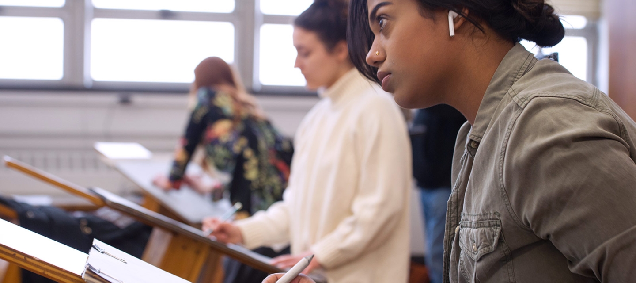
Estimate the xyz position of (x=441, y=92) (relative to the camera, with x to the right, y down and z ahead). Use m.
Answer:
(0.17, -0.07, 0.76)

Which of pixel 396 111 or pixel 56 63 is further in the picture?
pixel 56 63

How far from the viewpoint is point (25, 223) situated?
1738mm

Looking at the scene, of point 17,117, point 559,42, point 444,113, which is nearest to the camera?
point 559,42

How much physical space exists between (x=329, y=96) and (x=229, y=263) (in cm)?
86

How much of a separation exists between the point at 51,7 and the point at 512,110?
400 cm

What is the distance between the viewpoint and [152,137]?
12.6 feet

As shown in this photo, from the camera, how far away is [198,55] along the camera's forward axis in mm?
4125

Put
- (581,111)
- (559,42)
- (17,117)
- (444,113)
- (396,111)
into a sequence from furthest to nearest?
(17,117), (444,113), (396,111), (559,42), (581,111)

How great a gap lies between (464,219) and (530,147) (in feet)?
0.63

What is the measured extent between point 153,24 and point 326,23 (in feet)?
9.32

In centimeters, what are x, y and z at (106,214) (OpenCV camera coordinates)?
(-100, 34, 256)

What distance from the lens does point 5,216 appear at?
1849 millimetres

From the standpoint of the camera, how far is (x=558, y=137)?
0.55 meters

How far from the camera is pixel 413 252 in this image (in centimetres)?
384

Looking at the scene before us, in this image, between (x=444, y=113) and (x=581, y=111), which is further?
(x=444, y=113)

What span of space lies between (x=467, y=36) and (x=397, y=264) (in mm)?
835

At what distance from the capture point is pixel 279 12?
13.6 feet

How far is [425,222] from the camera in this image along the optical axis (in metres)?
2.68

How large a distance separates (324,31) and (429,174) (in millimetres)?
1122

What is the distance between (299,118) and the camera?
404 centimetres

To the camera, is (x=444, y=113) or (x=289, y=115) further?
(x=289, y=115)

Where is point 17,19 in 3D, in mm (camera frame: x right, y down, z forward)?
(-2156, -875, 3887)
